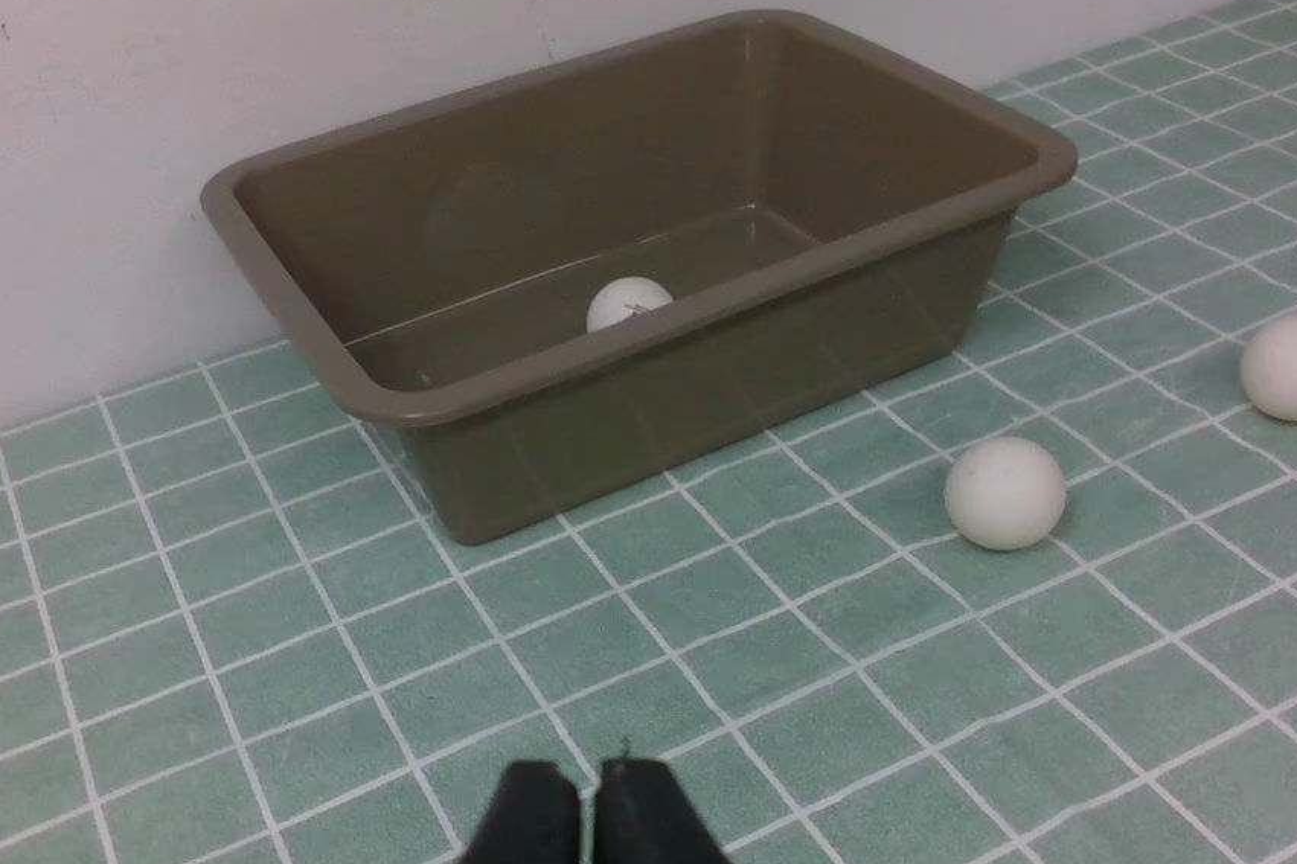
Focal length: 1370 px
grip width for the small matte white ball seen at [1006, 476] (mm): 41
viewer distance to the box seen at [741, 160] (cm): 70.0
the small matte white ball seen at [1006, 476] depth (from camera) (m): 0.478
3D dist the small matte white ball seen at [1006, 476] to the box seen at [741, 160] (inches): 11.2
